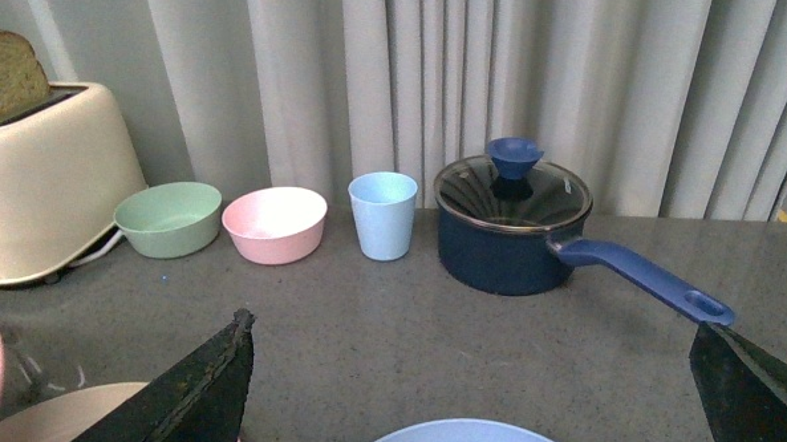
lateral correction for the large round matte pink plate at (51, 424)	left
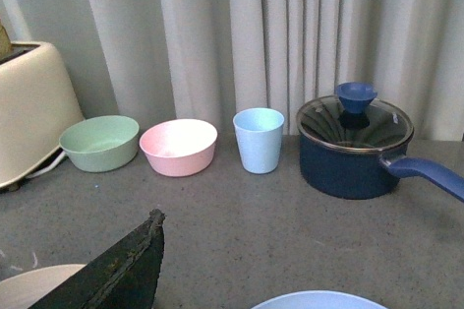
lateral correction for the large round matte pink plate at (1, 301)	left
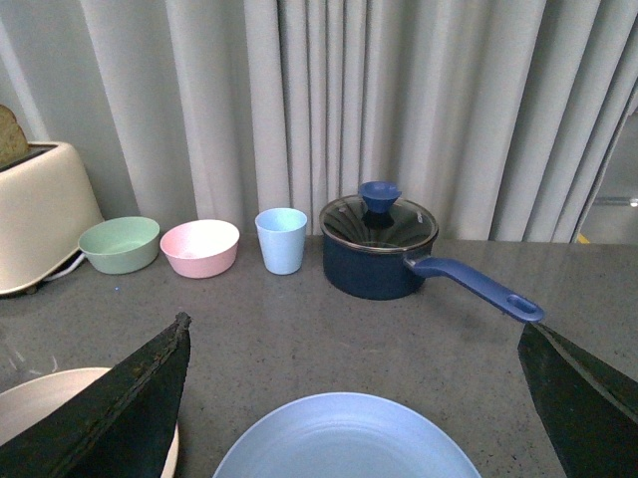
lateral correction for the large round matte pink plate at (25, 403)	left
